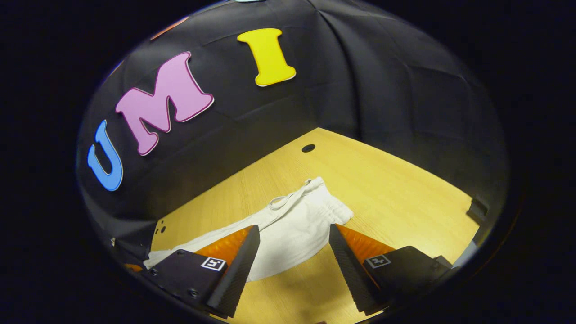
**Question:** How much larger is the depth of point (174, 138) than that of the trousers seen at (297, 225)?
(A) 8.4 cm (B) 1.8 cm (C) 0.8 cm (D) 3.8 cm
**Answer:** A

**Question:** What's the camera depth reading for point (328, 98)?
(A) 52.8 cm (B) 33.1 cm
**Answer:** A

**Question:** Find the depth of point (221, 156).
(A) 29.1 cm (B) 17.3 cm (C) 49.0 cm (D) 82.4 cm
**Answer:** C

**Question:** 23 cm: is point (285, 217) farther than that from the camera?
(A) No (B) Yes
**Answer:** B

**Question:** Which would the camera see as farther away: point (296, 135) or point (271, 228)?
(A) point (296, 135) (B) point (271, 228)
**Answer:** A

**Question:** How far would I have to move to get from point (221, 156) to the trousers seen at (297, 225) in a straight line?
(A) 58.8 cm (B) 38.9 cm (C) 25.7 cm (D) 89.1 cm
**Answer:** B

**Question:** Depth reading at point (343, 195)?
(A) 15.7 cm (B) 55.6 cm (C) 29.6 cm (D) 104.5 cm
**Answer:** C

